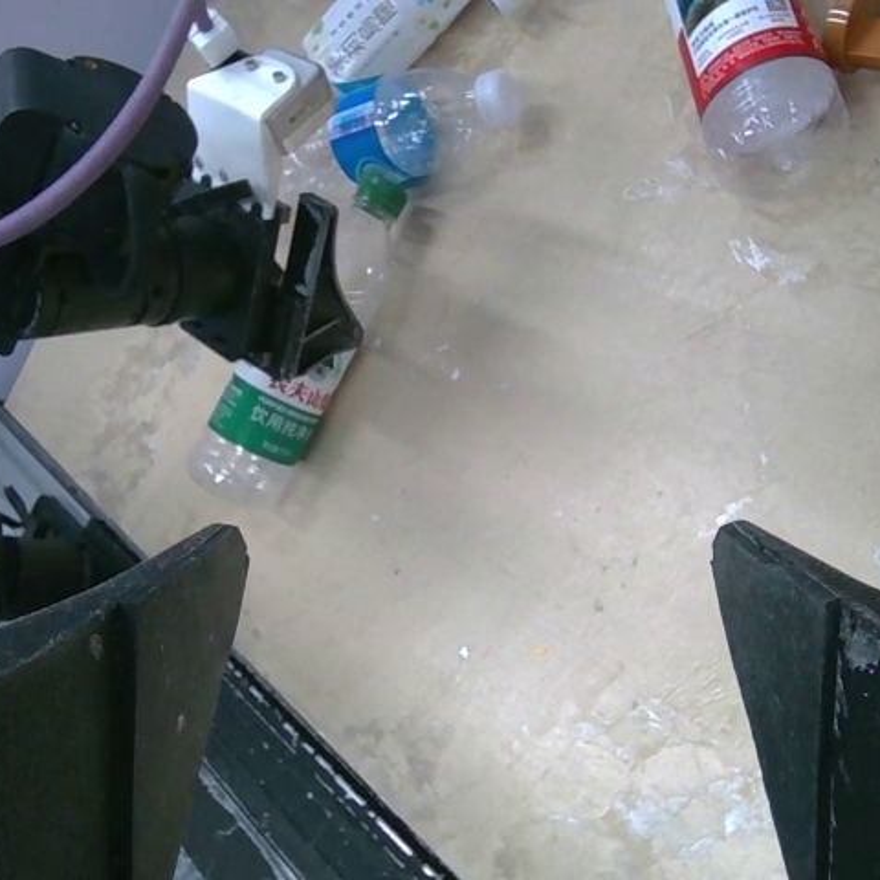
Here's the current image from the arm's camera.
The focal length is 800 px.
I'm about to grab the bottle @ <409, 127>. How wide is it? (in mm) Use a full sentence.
A gripper closing on the bottle @ <409, 127> needs an opening of about 64 millimeters.
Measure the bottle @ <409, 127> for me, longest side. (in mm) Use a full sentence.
Based on the photo, the length of the bottle @ <409, 127> is estimated at 122 millimeters.
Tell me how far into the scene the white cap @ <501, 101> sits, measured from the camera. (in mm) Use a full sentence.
Measured from the camera, the white cap @ <501, 101> is 501 millimeters away.
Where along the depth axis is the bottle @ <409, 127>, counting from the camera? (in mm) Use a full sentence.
The camera sees the bottle @ <409, 127> at a depth of 497 millimeters.
